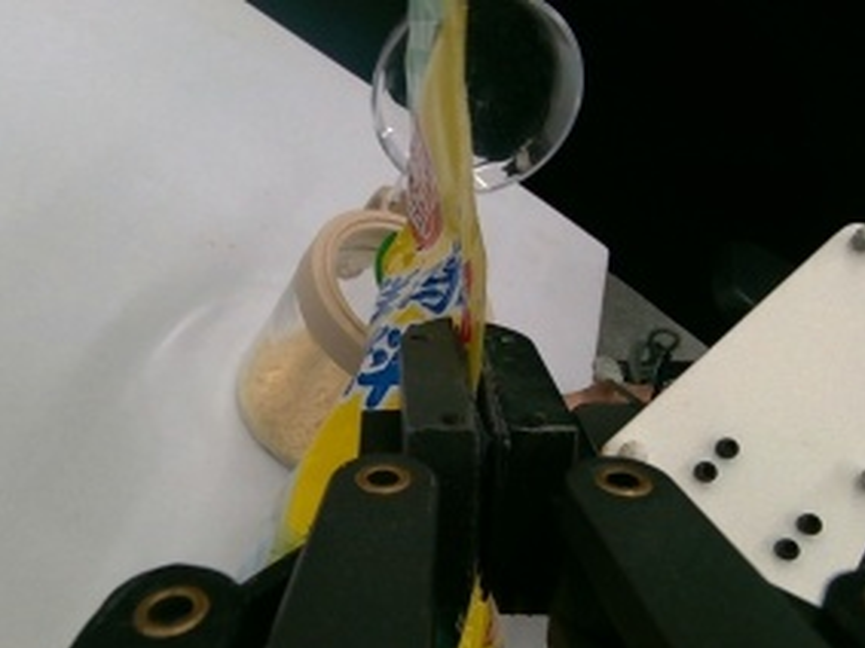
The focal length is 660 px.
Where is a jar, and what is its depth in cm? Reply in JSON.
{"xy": [301, 359], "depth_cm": 26.0}
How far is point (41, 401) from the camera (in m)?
0.261
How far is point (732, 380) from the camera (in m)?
0.140
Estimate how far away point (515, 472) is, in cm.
8.1
